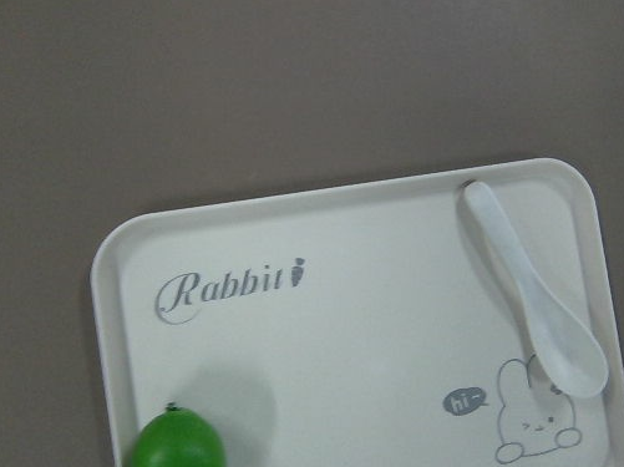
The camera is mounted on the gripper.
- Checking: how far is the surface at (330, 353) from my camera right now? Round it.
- about 13 in
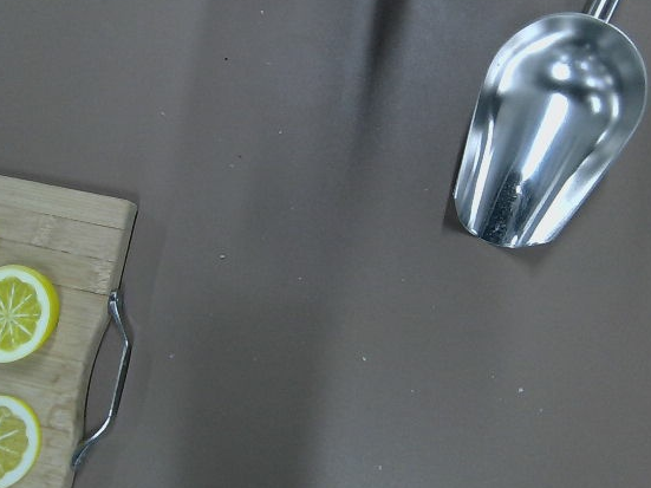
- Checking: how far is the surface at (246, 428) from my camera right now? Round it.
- about 14 in
